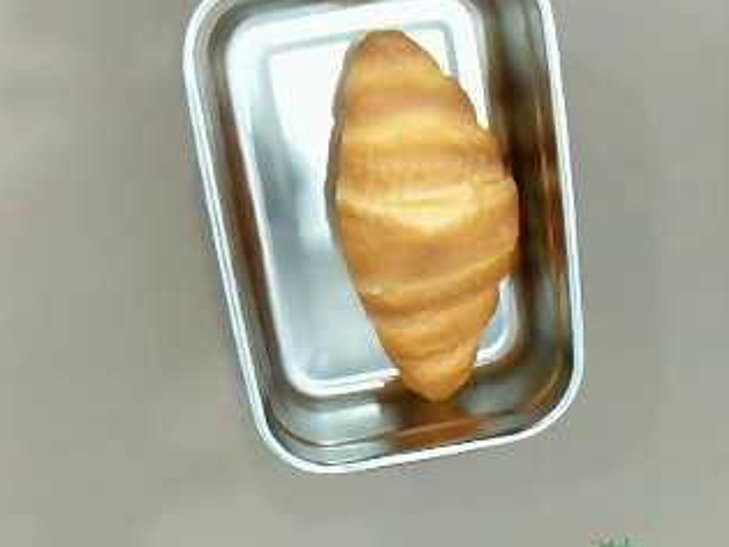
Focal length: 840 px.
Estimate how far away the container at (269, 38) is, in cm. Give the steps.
Physical size ≈ 12.8 cm
Edge pixels: (213, 235), (569, 175)
Size in pixels = √((569 - 213)² + (235 - 175)²) = 361 px
Distance from the camera = focal length × physical size / size in pixels = 840 × 12.8 / 361 = 29.8 cm
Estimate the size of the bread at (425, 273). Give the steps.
Physical size ≈ 13.5 cm
Edge pixels: (425, 54), (425, 397)
Size in pixels = 397 - 54 = 343 px
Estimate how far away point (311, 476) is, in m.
0.381
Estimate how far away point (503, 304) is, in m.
0.358
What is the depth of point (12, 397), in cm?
35.6
